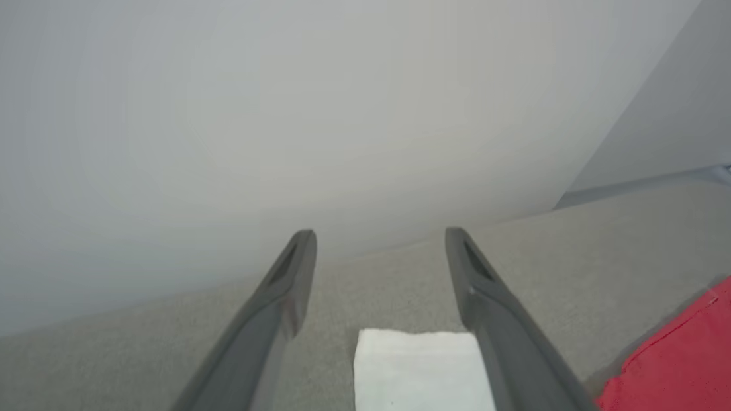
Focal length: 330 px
From the lens, the point at x=120, y=196 is about 35.7 centimetres away.
Seen from the camera, the point at x=27, y=198 lies at a depth of 33.0 centimetres.
When the point at x=570, y=37 and the point at x=416, y=398 are compared by camera distance, the farther is the point at x=570, y=37.
Of the point at x=450, y=360 and the point at x=496, y=308, the more remote from the camera is the point at x=450, y=360.
